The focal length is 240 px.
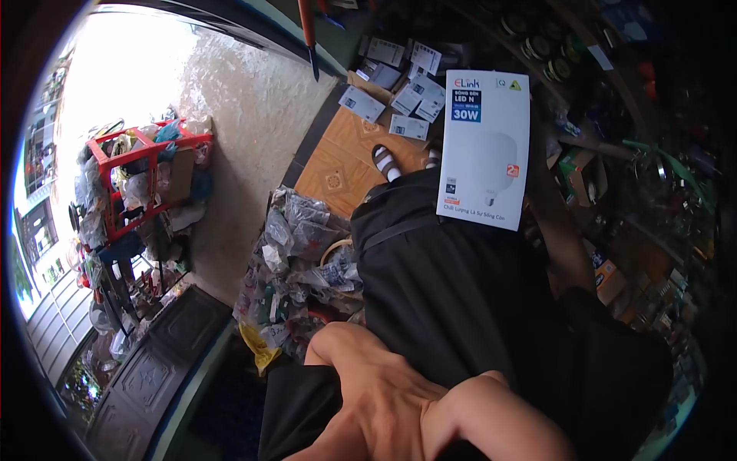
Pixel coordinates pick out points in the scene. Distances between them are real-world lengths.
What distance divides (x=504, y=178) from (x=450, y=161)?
66 mm

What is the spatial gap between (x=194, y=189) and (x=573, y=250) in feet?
5.949

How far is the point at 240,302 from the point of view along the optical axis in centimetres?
167.2

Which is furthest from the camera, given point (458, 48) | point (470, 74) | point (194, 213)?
point (194, 213)

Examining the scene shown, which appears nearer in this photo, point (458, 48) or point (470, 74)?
point (470, 74)

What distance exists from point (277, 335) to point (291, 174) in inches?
45.59

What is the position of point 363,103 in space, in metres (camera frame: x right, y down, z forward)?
(-0.039, -0.546, 0.873)

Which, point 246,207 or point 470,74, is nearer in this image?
point 470,74

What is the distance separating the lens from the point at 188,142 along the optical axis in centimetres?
99.8

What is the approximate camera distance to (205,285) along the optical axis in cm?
184.2

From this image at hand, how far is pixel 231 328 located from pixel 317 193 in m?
1.497

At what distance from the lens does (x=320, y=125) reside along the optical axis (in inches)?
47.03

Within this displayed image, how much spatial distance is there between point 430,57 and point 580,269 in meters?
0.808

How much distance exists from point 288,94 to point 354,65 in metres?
0.523

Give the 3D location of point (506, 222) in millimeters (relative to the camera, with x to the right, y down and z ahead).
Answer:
(149, -14, 235)

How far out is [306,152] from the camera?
126.6 centimetres

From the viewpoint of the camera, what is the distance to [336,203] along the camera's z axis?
4.473ft

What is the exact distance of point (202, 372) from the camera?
4.180 ft

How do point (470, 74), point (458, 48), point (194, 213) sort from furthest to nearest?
1. point (194, 213)
2. point (458, 48)
3. point (470, 74)

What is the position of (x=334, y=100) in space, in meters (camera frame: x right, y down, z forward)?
(-0.213, -0.731, 1.123)

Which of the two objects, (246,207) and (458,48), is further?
(246,207)

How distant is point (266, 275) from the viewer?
1454mm

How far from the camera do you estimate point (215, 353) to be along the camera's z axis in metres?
1.480
